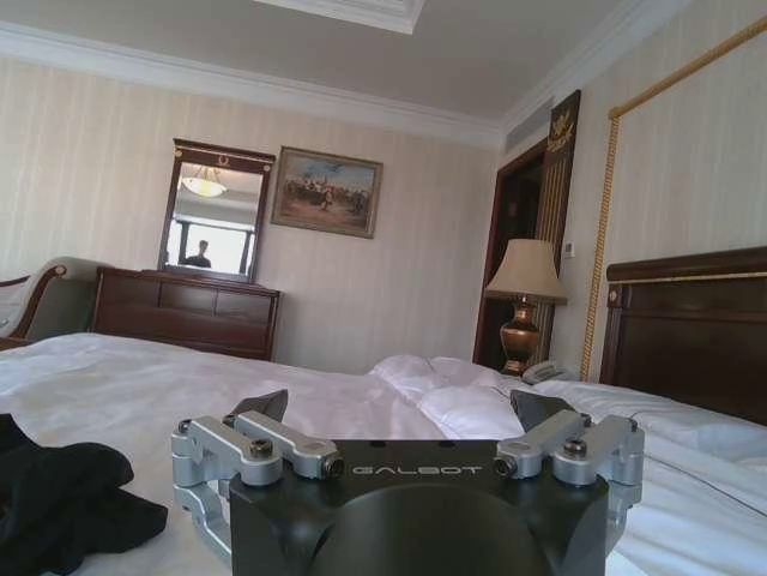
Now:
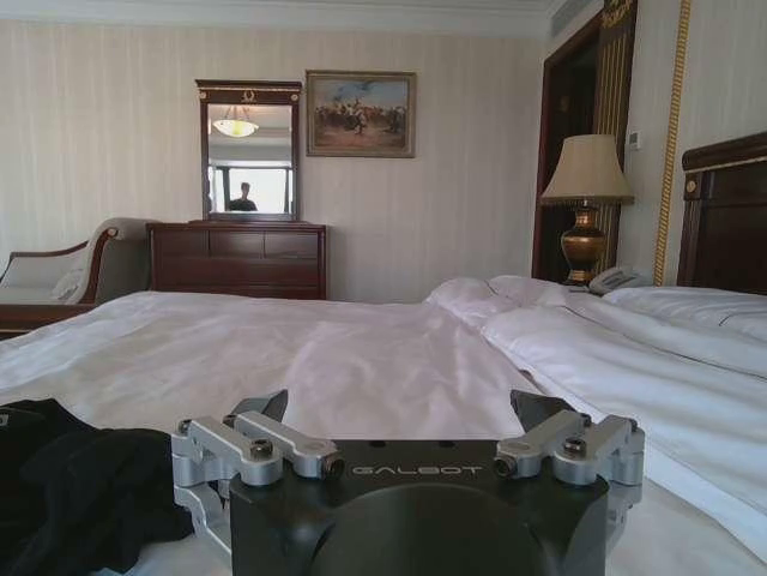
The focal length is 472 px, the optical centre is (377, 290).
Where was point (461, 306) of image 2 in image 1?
[402, 380]
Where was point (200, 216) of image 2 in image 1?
[155, 266]
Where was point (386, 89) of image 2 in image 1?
[354, 173]
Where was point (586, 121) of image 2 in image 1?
[530, 228]
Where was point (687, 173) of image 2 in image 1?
[610, 283]
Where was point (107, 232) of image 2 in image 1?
[54, 269]
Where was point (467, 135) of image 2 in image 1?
[424, 225]
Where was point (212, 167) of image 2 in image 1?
[175, 221]
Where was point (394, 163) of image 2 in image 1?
[354, 241]
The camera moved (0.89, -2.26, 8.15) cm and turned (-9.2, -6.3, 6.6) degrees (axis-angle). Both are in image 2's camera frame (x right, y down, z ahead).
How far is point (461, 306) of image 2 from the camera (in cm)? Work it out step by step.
Match in image 1: (402, 380)
Lens distortion: small
Corrected for the turn = (402, 380) rotated by (9.2, 6.3, -6.6) degrees = (460, 297)
Shift in y = 297 - 306 = -9 px, too small to triangulate
Depth ≈ 132.7 cm
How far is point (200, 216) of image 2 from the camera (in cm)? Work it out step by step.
Match in image 1: (155, 266)
Lens distortion: small
Corrected for the turn = (155, 266) rotated by (9.2, 6.3, -6.6) degrees = (207, 214)
Shift in x = 207 - 200 = 7 px, too small to triangulate
Depth ≈ 346.2 cm
